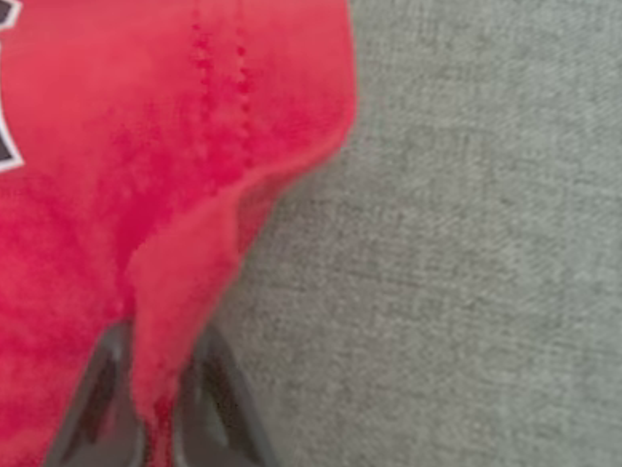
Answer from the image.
What's the z-distance of pixel (402, 461) from the camera?

93 mm.

distance from pixel (430, 35) to pixel (240, 301)?

51 mm.

What depth does the camera see pixel (563, 197) at?

110 mm.

Depth of pixel (621, 55) from the viewer?

123 mm.

Who's farther from the camera here, pixel (430, 35) or pixel (496, 376)?

Pixel (430, 35).

the depth at pixel (240, 301)?

99 mm.

Please tell me the depth of pixel (587, 216) as seen from the camera.

109 mm.

